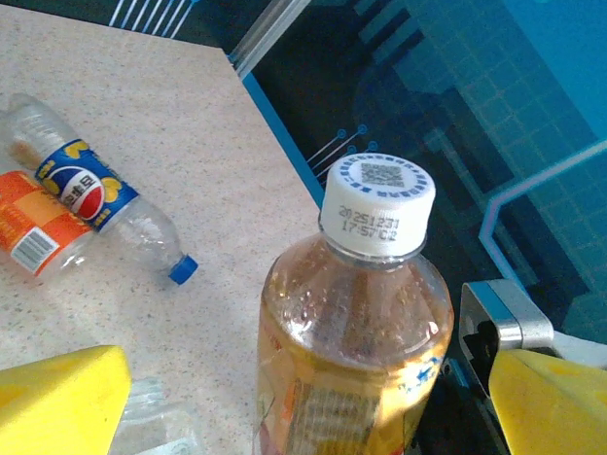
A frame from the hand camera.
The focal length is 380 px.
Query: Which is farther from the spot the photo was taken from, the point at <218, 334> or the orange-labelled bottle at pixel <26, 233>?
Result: The point at <218, 334>.
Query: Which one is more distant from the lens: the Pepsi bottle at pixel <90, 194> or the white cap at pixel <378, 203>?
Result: The Pepsi bottle.
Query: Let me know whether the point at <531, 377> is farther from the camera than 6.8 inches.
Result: No.
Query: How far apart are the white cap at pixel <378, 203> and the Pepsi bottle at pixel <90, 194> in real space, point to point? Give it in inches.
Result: ~13.0 inches.
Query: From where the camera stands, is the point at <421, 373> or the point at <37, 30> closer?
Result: The point at <421, 373>.
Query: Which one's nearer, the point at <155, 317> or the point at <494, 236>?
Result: The point at <155, 317>.
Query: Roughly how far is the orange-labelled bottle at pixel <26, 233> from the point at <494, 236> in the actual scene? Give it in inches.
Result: ~24.5 inches.
